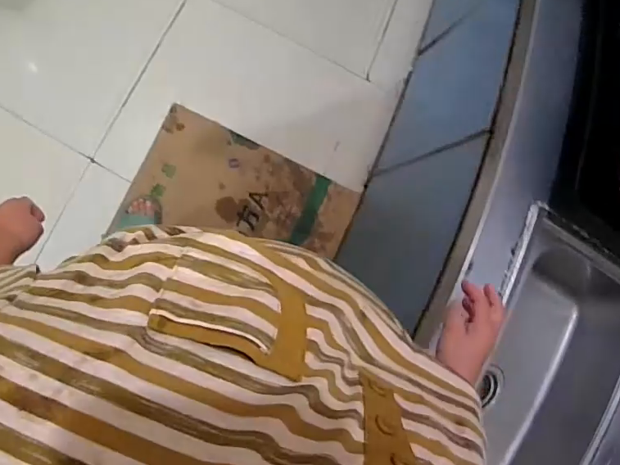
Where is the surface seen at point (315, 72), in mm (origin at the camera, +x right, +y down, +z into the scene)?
(25, -465, 1444)

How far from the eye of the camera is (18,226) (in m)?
0.535

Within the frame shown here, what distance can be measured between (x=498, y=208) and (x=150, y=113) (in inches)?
38.57

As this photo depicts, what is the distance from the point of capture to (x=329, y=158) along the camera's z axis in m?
1.455

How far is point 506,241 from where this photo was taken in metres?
0.745

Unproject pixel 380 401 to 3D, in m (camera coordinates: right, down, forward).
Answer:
(0.043, 0.093, 0.269)

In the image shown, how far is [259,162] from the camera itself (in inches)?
54.17

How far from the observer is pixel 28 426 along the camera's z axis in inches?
5.86

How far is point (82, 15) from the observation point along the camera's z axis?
1285 millimetres

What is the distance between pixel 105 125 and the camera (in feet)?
4.254

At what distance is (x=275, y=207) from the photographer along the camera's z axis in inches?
55.07

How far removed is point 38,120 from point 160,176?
0.394 m

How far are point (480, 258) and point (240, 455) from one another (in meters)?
0.622

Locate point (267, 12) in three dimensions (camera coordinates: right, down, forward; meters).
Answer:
(-0.111, -0.655, 1.418)

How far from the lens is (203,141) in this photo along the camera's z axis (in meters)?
1.335
